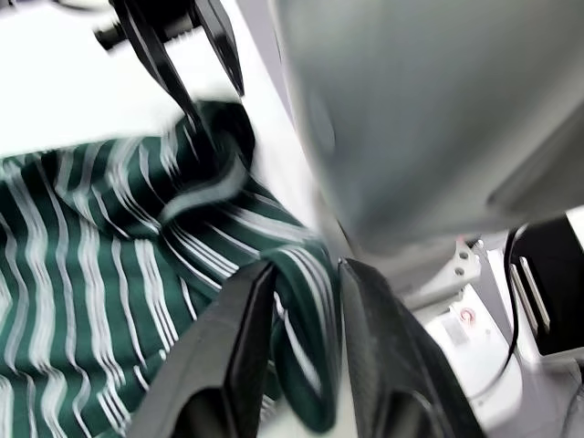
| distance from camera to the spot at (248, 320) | 7 centimetres |
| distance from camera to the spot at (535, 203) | 10 centimetres |
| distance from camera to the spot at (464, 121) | 9 centimetres |
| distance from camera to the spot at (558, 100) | 8 centimetres |
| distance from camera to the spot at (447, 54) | 8 centimetres |
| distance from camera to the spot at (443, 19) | 8 centimetres |
